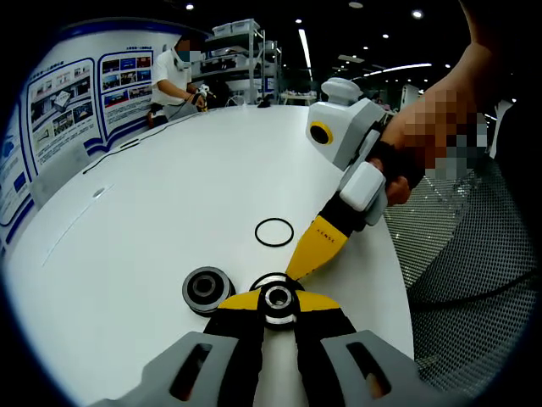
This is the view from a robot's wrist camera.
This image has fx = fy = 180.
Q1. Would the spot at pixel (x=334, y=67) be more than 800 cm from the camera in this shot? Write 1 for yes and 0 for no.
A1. 0

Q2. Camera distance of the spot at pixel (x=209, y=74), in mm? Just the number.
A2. 1786

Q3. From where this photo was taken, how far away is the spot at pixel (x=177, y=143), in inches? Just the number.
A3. 20.5

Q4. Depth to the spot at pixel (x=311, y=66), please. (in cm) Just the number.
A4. 429.8

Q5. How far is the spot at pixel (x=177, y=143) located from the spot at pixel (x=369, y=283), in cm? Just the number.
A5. 63.8

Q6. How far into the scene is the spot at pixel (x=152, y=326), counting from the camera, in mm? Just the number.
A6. 102

